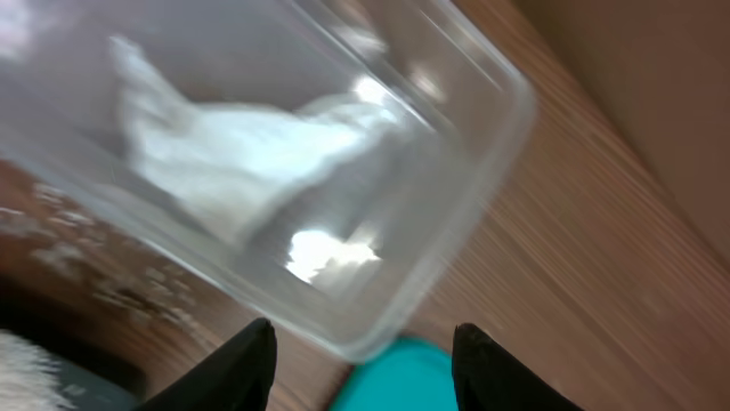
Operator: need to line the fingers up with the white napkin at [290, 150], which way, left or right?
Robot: left
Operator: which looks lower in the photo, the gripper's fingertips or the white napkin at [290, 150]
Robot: the gripper's fingertips
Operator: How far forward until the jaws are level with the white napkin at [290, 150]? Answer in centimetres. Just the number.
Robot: 16.0
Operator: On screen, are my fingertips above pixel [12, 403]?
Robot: yes
